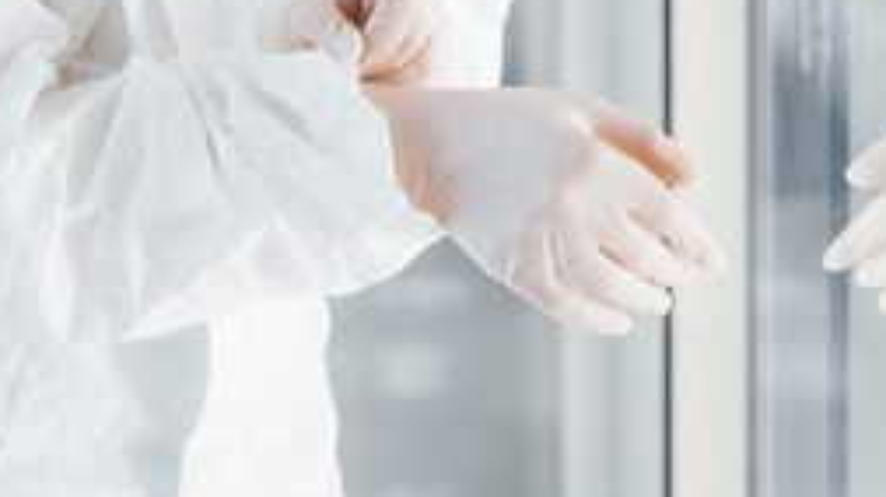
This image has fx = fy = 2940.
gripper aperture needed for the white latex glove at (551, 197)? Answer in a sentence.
The real-world width of the white latex glove at (551, 197) is close to 0.10 metres.
